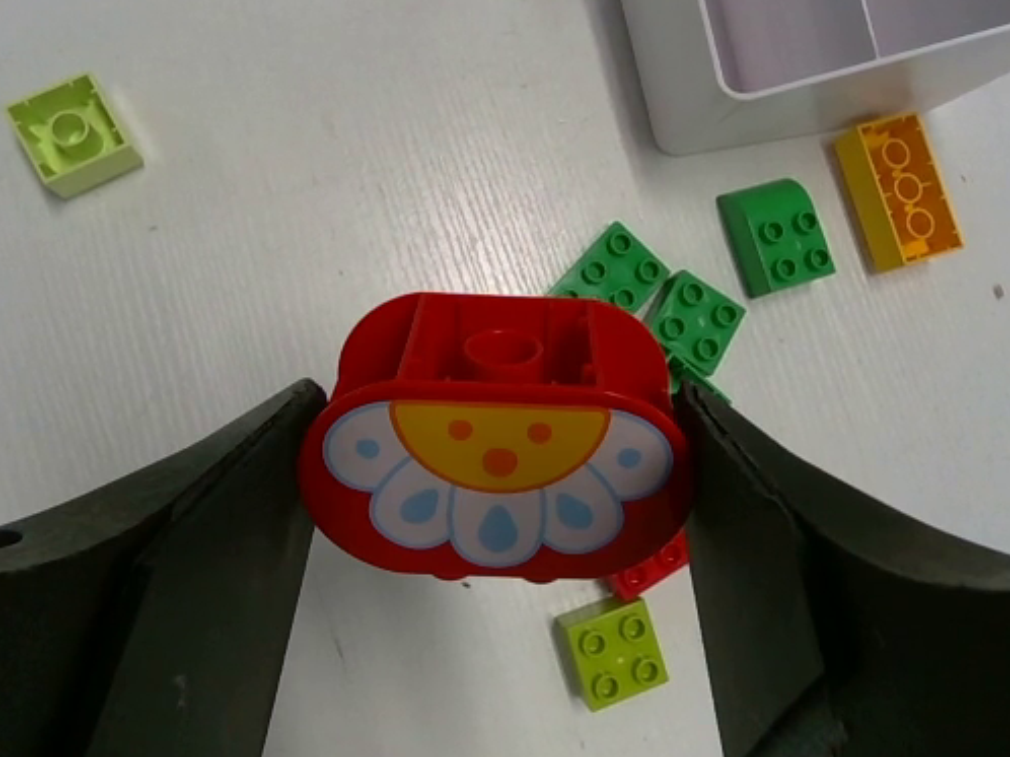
Is the list [the red lego at (497, 435), the green brick at (78, 149)] already sorted by image x from largest to smallest, with x growing rightward?
Answer:
yes
If a scanner read the photo column by column starting from the left, which would it reach first: the green brick at (78, 149) or the red lego at (497, 435)?
Answer:
the green brick
Sweeping your gaze up the frame from its lower edge, which would you notice first, the green brick at (78, 149) or the red lego at (497, 435)?
Answer:
the red lego
If the camera faces along -z, as in OpenGL, which would have the larger z coordinate, the green brick at (78, 149) or the red lego at (497, 435)?
Answer:
the red lego
If depth keying removed only the more distant of the green brick at (78, 149) and the red lego at (497, 435), would the red lego at (497, 435) stay in the picture?
Answer:
yes
Plotting raw top-origin pixel (x, y) centers on a standard y-up chart, which point sits nearer the chart's top, the red lego at (497, 435) or the green brick at (78, 149)?
Answer:
the red lego
